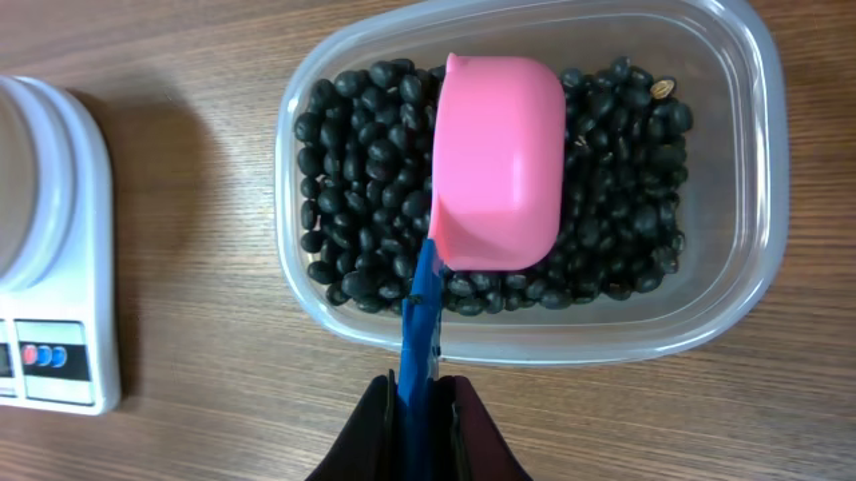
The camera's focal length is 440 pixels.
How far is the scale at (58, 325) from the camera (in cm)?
28.3
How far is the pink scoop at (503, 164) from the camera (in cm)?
13.4
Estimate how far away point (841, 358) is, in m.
0.169
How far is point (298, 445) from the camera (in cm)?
24.2
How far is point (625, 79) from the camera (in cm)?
15.7
